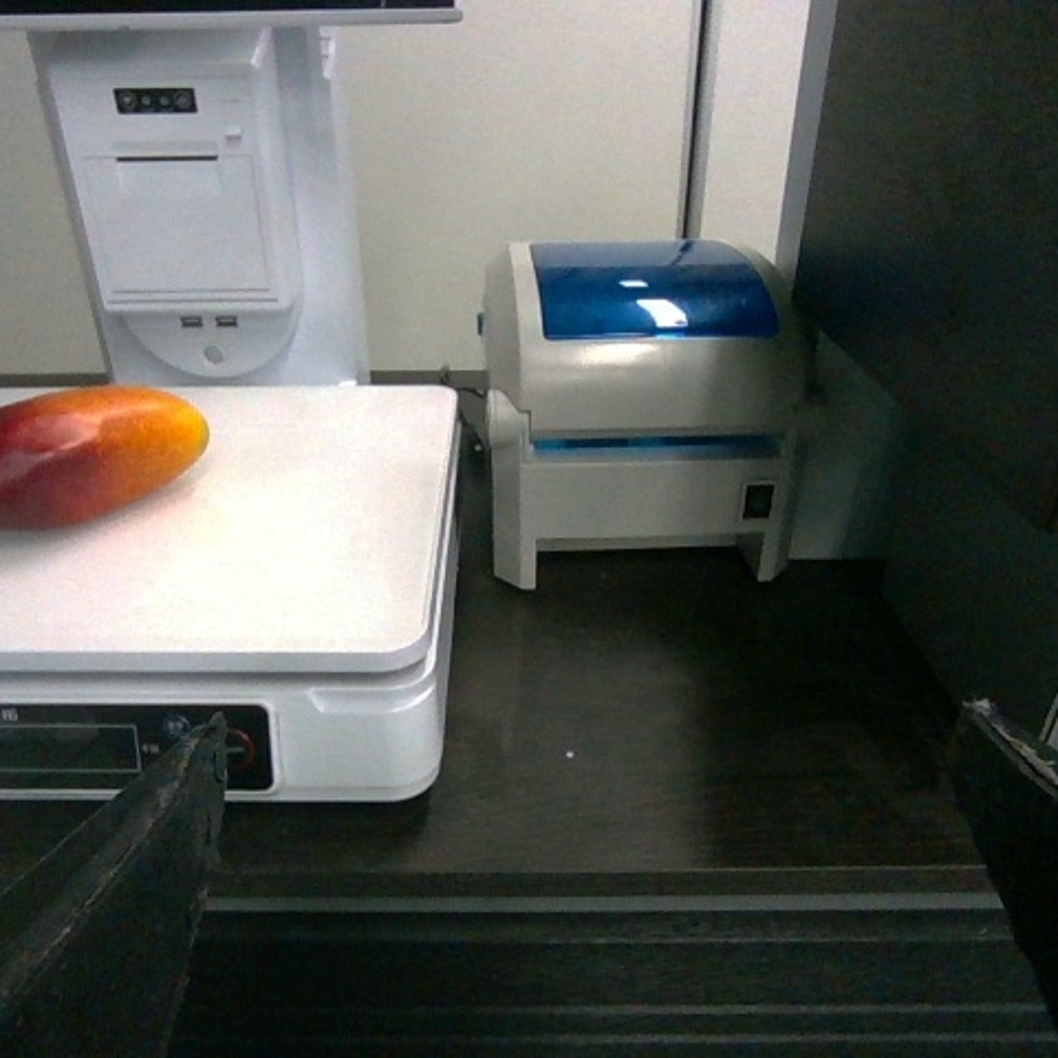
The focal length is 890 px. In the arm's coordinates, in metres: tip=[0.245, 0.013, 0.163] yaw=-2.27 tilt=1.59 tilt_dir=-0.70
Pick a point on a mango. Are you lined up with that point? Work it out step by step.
Mango: pixel (65, 457)
Spot straight below the gripper: below the image
Offset right in the image ≈ -0.196 m
Offset up in the image ≈ 0.272 m
Image right, in the arm's axes = (cos(yaw), sin(yaw)) = (cos(-2.27), sin(-2.27)) = (-0.644, -0.765)
Image up, in the arm's axes = (-sin(yaw), cos(yaw)) = (0.765, -0.644)
Move = offset right × image right + offset up × image up = -0.196 × (-0.644, -0.765) + 0.272 × (0.765, -0.644) = (0.334, -0.025) m
Target = tip + move = (0.245, 0.013) + (0.334, -0.025) = (0.579, -0.012) m
Distance to move = √(0.334² + (-0.025)²) = 0.335 m
Lined up (within 0.02 m)? 0.335 ≥ 0.02, so no
